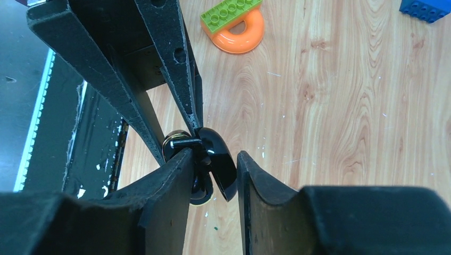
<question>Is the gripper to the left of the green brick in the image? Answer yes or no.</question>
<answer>Yes.</answer>
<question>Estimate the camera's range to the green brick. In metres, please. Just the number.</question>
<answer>0.343</answer>
